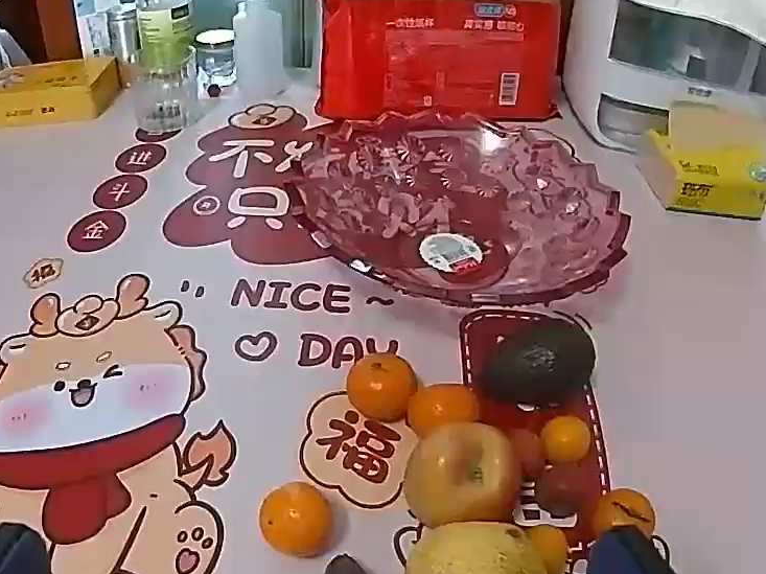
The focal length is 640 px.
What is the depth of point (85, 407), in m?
0.425
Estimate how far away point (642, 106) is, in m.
0.622
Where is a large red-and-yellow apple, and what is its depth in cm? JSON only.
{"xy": [462, 472], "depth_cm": 33.1}
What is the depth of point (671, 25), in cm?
55.9
